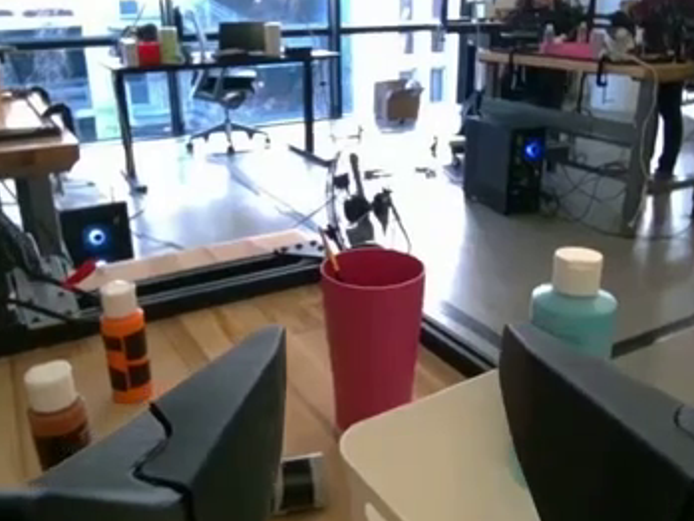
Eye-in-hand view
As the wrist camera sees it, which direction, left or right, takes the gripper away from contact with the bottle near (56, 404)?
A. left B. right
B.
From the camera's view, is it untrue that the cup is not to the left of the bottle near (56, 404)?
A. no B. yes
A.
